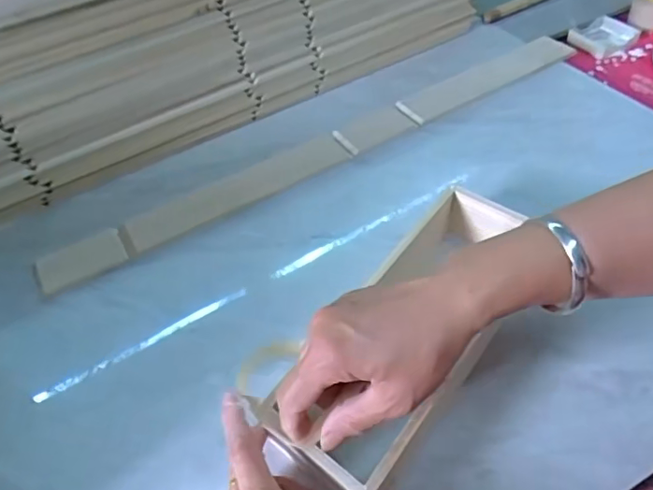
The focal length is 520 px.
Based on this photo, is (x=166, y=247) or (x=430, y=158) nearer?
(x=166, y=247)

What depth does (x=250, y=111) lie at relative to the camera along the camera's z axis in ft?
2.324

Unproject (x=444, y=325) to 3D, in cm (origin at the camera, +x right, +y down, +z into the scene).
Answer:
(6.5, 4.4, 28.8)

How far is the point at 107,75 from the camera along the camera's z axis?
0.589m

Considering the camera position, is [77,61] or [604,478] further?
[77,61]

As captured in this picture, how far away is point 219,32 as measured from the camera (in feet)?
2.050

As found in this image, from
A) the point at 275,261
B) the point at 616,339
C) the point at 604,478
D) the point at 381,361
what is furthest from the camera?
the point at 275,261

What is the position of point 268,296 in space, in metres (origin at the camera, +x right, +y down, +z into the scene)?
(-0.056, 0.050, 0.508)

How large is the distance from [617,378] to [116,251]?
1.611 feet

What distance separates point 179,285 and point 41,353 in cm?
13.8

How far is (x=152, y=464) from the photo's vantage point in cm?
41.1

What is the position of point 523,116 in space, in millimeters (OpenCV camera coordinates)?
(250, -163, 667)

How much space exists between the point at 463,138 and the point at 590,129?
150 mm

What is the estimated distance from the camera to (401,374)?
291 millimetres

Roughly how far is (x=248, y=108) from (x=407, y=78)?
233 mm

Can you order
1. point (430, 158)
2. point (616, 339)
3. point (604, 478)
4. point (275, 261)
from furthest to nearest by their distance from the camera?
point (430, 158), point (275, 261), point (616, 339), point (604, 478)

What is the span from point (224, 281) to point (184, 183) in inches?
6.52

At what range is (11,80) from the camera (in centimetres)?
54.2

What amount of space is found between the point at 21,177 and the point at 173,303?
0.249 metres

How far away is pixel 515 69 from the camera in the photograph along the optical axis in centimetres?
72.8

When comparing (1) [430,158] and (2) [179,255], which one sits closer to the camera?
(2) [179,255]

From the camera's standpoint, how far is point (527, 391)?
0.422 meters

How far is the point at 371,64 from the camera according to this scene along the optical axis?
76.2 centimetres
